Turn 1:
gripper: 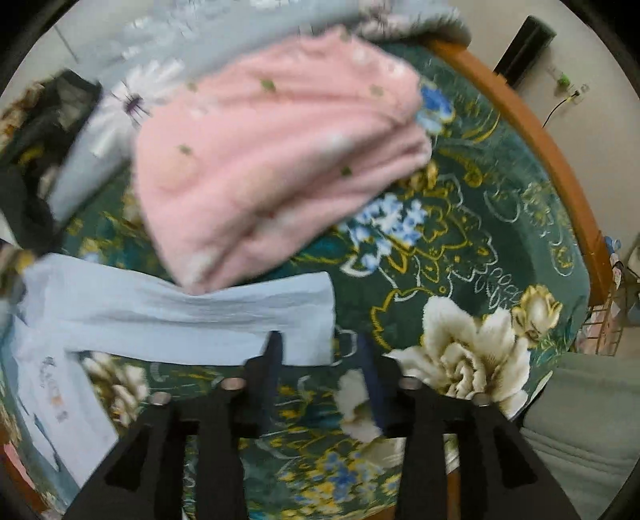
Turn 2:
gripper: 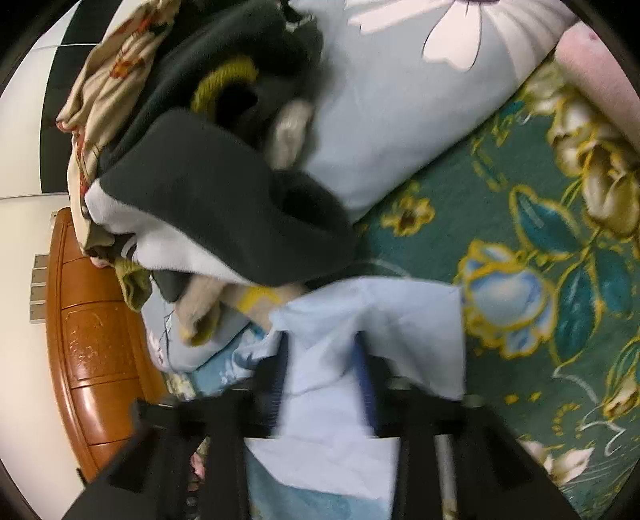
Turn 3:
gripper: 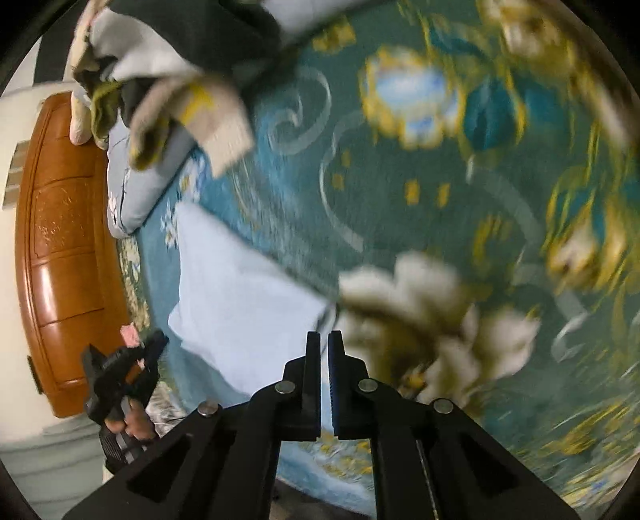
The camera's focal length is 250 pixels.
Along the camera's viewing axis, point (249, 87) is 20.5 centimetres out.
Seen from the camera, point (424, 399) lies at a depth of 16.3 centimetres.
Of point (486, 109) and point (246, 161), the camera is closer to point (486, 109).
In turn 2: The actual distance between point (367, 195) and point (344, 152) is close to 3.8 centimetres.
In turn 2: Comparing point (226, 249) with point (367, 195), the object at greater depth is point (367, 195).
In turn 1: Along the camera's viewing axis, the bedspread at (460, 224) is 24.2 centimetres out.
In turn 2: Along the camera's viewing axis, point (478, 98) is 11.6 centimetres out.
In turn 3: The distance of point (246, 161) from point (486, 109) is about 21.9 centimetres.
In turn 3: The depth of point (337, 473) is 22.8 centimetres.
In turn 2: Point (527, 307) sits 12.3 centimetres from the camera.
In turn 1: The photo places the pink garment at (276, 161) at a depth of 17.3 centimetres.
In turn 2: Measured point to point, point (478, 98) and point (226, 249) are 21.0 centimetres apart.
